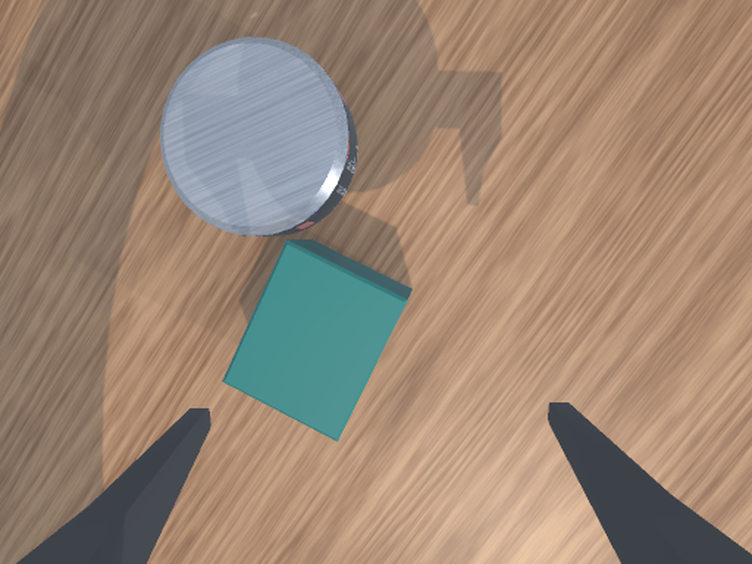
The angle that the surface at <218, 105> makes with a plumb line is 90 deg.
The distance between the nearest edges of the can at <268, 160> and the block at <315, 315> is 6 millimetres.
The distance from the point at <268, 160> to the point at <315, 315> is 69 millimetres.
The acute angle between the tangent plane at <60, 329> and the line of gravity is 90 deg.
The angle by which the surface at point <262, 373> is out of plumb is 90 deg.
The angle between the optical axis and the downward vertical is 8 deg.
